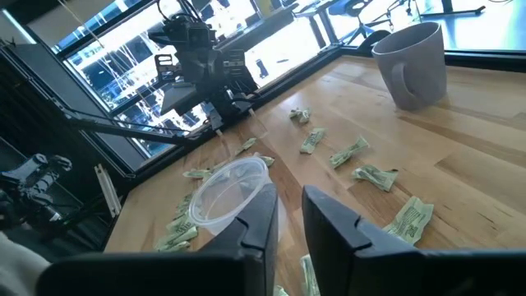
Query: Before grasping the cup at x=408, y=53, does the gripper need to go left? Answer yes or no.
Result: No.
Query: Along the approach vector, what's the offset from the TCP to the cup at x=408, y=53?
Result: 26.3 cm more.
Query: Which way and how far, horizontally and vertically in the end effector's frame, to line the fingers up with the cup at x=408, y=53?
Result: Move 16.9 cm right and 5.1 cm up.
